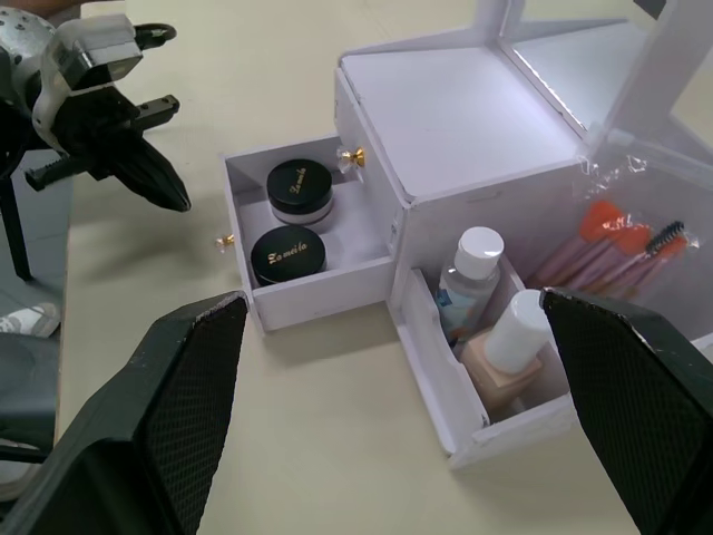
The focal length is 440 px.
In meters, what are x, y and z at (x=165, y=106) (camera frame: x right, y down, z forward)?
(-0.168, -0.136, 0.375)

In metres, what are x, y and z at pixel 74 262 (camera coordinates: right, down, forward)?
(-0.234, -0.001, 0.353)

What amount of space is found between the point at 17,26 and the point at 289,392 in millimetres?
335

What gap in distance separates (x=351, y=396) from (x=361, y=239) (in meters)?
0.127

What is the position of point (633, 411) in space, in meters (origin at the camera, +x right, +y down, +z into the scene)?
(0.045, 0.024, 0.071)

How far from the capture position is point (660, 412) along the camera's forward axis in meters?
0.065

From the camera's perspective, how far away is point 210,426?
0.252 ft

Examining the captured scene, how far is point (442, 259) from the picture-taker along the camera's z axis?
284mm

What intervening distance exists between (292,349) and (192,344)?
25.0 centimetres

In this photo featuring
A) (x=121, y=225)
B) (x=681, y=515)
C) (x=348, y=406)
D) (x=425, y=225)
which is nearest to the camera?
(x=681, y=515)

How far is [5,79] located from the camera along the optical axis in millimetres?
316

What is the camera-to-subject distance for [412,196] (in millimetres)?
242

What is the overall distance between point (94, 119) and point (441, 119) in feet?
0.813

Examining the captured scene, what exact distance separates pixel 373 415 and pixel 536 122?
0.221 metres

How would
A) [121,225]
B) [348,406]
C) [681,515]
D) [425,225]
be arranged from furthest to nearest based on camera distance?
[121,225] > [348,406] > [425,225] > [681,515]

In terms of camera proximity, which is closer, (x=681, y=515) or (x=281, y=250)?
(x=681, y=515)

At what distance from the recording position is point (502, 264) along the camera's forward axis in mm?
273

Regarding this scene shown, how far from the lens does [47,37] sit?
0.324 meters

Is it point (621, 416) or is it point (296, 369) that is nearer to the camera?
point (621, 416)

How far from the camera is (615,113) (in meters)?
0.234

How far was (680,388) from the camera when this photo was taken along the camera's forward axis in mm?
62

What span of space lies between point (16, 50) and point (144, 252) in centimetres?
16.7

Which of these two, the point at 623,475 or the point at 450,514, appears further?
the point at 450,514
